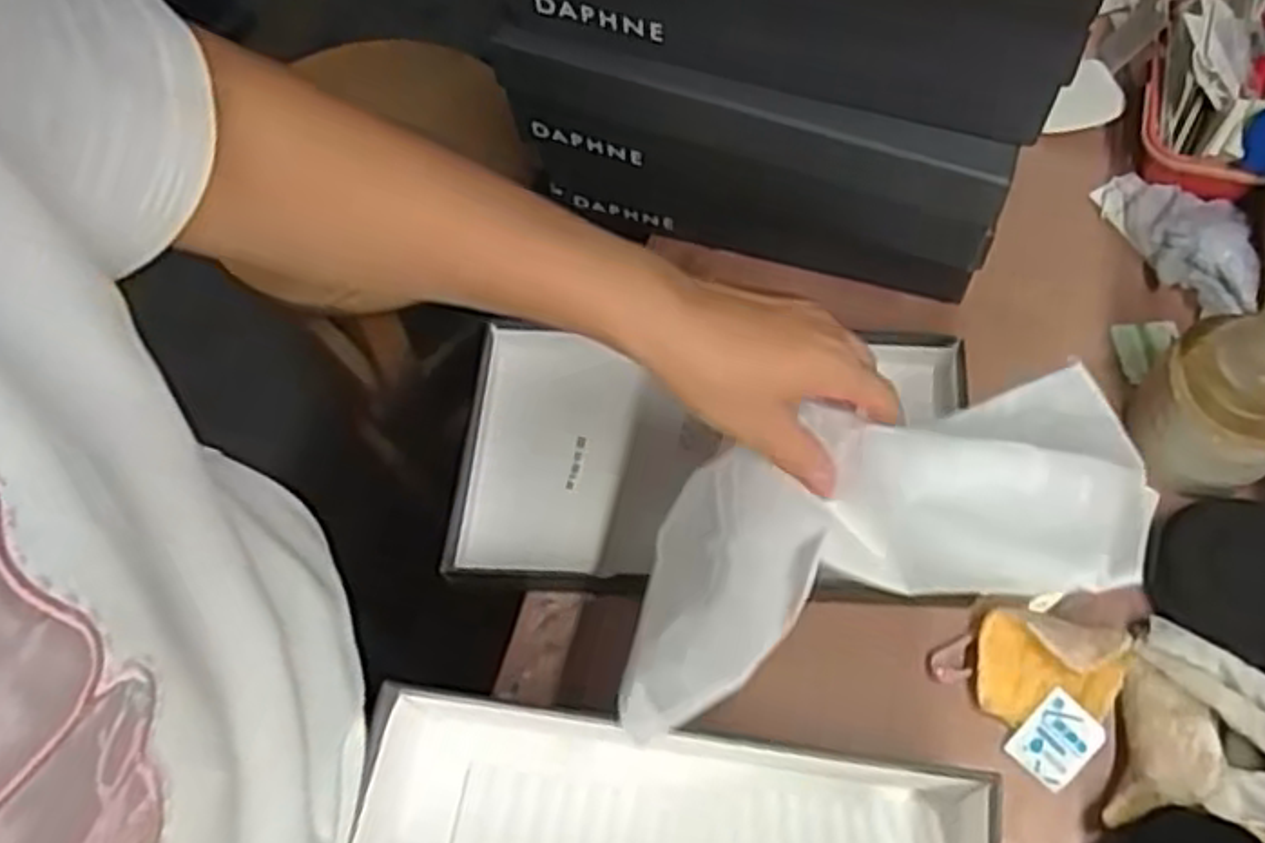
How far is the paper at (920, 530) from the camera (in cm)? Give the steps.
Edge pixels: (623, 670), (1156, 499)
Actual size ≈ 26.1 cm
Apparent size = √((1156 - 623)² + (670 - 499)²) = 560 px
Focal length ≈ 1060 px
Distance = focal length × actual size / apparent size = 1060 × 26.1 / 560 = 49.4 cm
